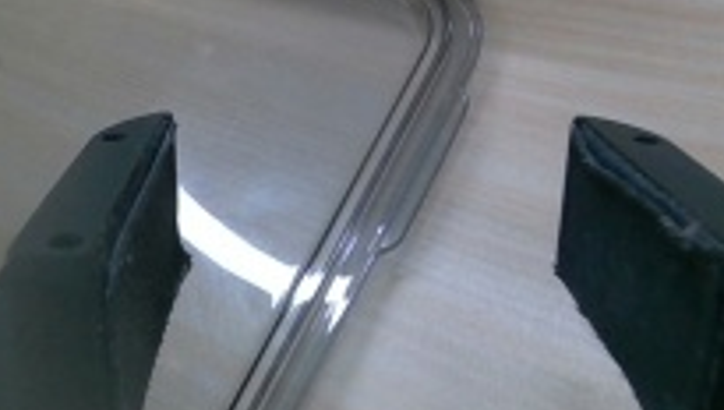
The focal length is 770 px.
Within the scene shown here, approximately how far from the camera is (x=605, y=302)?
9.6 cm

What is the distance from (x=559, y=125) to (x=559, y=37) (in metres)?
0.025

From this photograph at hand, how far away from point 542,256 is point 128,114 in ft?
0.378

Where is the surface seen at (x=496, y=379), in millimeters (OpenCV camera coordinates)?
(26, 33, 155)

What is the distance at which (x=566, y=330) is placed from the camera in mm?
156

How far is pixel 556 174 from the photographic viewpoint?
17.2 cm

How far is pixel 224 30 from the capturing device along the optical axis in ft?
0.698

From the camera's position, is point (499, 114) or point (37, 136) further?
point (37, 136)

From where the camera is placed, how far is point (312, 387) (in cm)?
16.2

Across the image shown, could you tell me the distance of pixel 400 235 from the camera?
0.173m

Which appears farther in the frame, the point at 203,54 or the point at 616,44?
the point at 203,54

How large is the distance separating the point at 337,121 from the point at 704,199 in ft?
0.386

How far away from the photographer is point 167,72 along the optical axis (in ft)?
0.691

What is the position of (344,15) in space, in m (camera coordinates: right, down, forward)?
(-0.005, -0.051, 0.205)

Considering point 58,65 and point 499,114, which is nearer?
point 499,114

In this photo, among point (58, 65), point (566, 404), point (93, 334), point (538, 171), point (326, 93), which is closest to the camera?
point (93, 334)

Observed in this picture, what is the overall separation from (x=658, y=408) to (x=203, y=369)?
106mm

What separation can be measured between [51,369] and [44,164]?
0.149 m

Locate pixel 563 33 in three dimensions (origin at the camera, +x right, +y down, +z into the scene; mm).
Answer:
(49, -42, 188)

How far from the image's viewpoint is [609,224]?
93 mm

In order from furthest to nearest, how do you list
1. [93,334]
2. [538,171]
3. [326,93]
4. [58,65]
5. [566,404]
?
[58,65] → [326,93] → [538,171] → [566,404] → [93,334]

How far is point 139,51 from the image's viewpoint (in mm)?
217

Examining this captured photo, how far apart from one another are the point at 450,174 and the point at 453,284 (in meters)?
0.026
